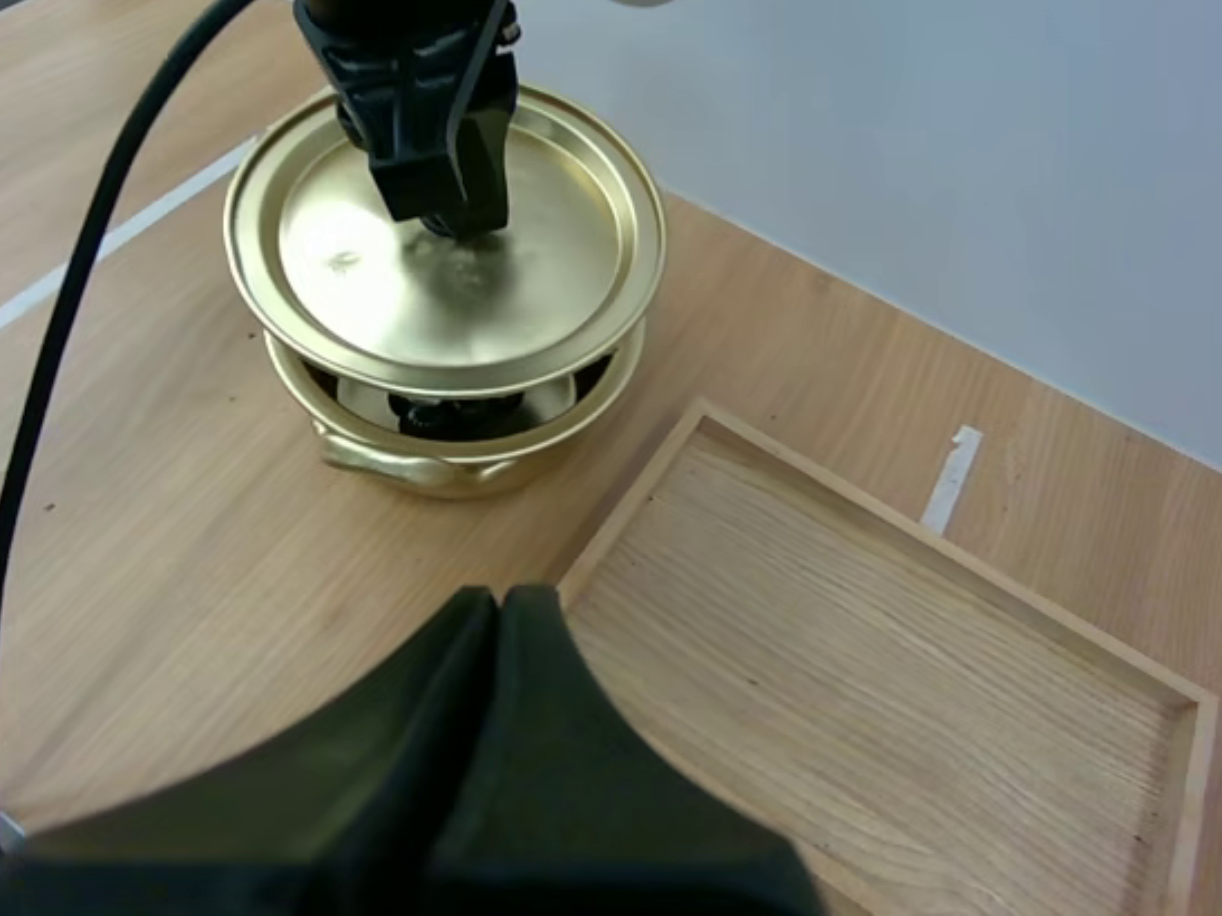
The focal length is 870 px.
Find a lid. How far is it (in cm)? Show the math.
Location: (405, 311)
Edge pixels: (229, 251), (664, 237)
Apparent size = √((664 - 229)² + (251 - 237)²) = 435 px
Physical size ≈ 16.7 cm
Depth = focal length × physical size / apparent size = 870 × 16.7 / 435 = 33.4 cm
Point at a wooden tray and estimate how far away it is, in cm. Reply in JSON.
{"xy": [961, 749], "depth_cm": 35.6}
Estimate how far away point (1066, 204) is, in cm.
41.6
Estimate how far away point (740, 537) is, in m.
0.402
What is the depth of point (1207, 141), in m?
0.364
